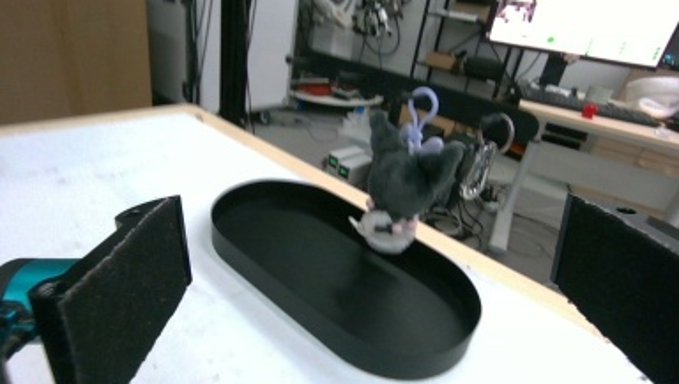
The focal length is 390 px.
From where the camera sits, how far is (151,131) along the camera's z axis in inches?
24.97

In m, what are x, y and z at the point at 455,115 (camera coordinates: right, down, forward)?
(0.093, -0.061, 0.311)

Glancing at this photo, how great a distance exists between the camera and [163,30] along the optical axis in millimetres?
2228

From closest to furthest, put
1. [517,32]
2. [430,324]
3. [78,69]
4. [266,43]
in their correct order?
[430,324] < [517,32] < [78,69] < [266,43]

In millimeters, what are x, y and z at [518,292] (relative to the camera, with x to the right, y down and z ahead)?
(204, 115, 440)

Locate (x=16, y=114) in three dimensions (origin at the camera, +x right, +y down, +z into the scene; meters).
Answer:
(-1.441, -0.348, 1.665)

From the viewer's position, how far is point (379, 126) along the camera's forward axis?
0.352 metres

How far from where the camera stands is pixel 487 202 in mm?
2048

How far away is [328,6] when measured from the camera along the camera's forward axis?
269.4 centimetres

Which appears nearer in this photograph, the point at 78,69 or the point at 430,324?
the point at 430,324

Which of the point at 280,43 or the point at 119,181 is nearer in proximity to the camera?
the point at 119,181

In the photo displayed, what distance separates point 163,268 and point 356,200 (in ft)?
1.611

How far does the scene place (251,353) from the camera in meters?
0.291

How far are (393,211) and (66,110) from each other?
6.600 ft

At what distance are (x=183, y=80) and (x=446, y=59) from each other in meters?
1.889

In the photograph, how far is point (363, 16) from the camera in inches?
114.89

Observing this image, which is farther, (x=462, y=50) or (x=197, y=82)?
(x=462, y=50)

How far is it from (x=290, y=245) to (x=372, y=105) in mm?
2858

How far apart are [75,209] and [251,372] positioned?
29.1 cm

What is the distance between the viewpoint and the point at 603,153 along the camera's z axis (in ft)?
6.764

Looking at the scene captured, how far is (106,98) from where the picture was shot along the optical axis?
1.885 meters

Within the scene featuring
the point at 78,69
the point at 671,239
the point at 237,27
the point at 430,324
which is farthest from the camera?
the point at 78,69

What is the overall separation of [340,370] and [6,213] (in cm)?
38.3
